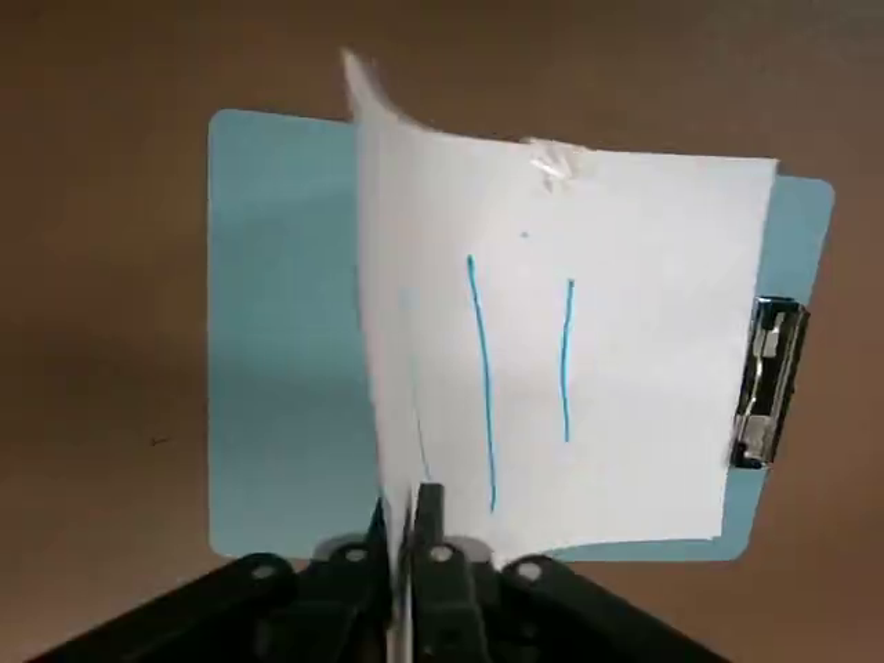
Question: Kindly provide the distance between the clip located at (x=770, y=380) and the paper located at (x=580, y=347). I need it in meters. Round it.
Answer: 0.11 m

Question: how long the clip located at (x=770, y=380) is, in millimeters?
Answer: 99 mm

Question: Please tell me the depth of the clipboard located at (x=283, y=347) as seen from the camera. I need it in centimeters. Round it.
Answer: 26 cm

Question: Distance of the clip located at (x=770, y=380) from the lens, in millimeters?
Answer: 295 mm

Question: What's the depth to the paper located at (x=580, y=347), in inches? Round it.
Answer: 11 in

